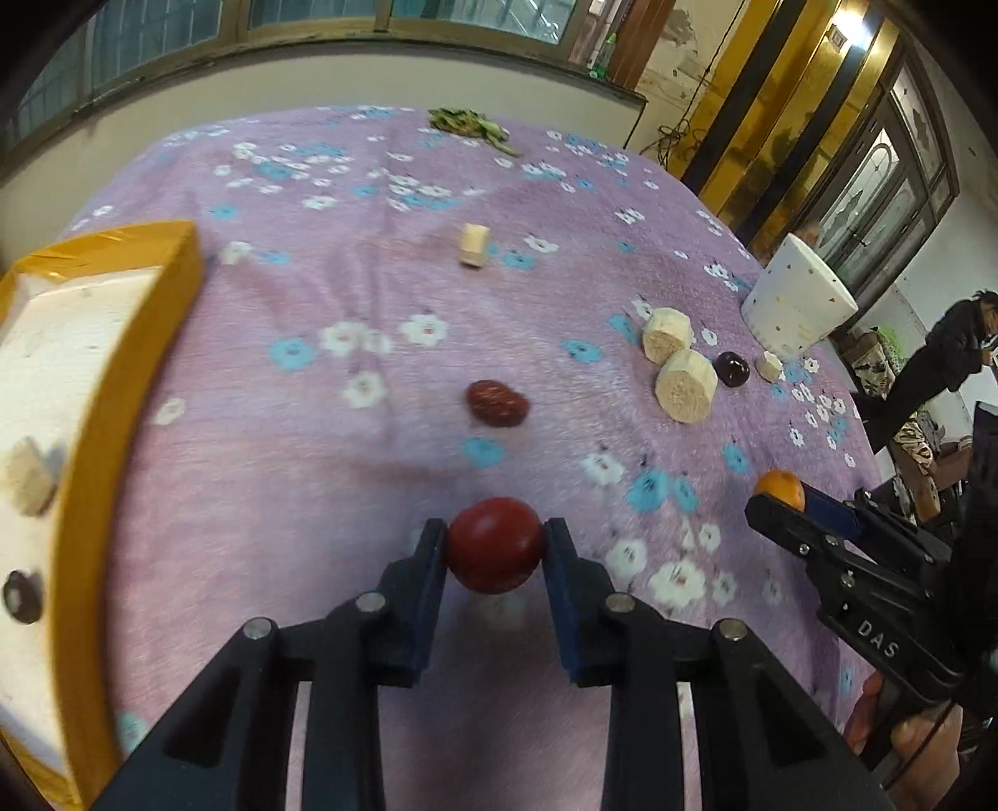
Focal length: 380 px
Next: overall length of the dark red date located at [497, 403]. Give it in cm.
About 3.0 cm
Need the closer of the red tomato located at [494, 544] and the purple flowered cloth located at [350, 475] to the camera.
The red tomato
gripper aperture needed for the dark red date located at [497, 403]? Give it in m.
About 0.021 m
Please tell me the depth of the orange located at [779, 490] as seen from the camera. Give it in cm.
About 14.4 cm
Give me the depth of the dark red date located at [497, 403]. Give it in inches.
About 6.6 in
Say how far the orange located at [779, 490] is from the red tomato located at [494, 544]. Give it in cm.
About 14.3 cm
